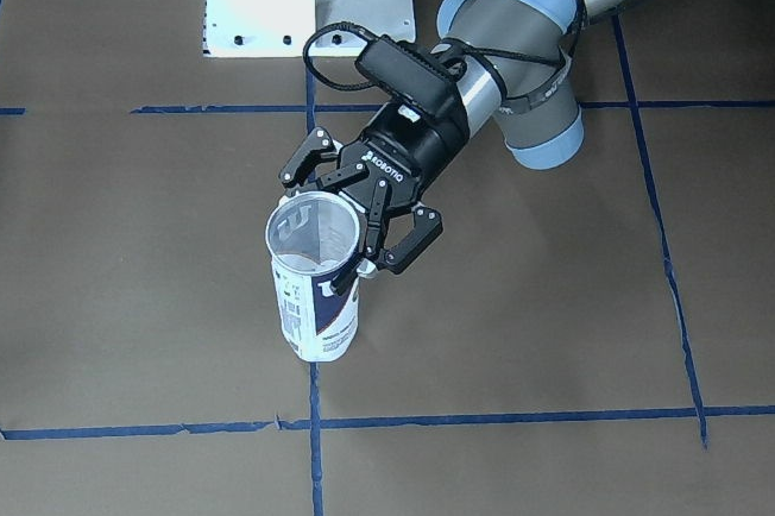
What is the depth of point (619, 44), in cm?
106.2
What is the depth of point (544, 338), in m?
0.886
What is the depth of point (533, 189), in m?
0.965
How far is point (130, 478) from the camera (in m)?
0.805
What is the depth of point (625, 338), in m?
0.886
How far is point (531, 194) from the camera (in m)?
0.962
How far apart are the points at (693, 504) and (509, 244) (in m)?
0.336
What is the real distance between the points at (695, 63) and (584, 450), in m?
0.553
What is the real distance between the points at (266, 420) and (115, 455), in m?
0.152
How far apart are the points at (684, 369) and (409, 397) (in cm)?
29.9
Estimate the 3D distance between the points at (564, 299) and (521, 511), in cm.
24.4
